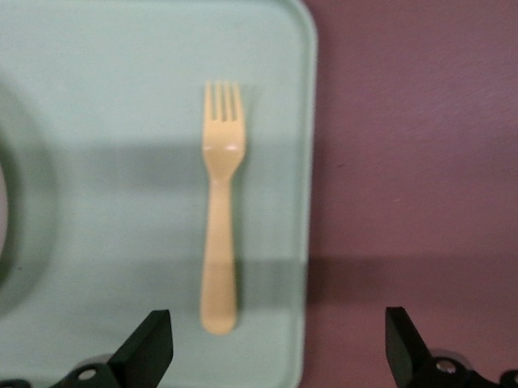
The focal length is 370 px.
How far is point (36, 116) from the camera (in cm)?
22.6
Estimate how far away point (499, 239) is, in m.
0.22
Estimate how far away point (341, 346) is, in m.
0.24
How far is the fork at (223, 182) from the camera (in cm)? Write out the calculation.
Real span ≈ 15.9 cm
Opposite edges: (222, 334), (225, 81)
Apparent span = √((225 - 222)² + (334 - 81)²) = 253 px
Depth = focal length × real span / apparent span = 370 × 15.9 / 253 = 23.3 cm
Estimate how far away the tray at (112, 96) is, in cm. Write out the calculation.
Real span ≈ 19.6 cm
Opposite edges: (7, 187), (309, 197)
Apparent span = √((309 - 7)² + (197 - 187)²) = 302 px
Depth = focal length × real span / apparent span = 370 × 19.6 / 302 = 24.0 cm
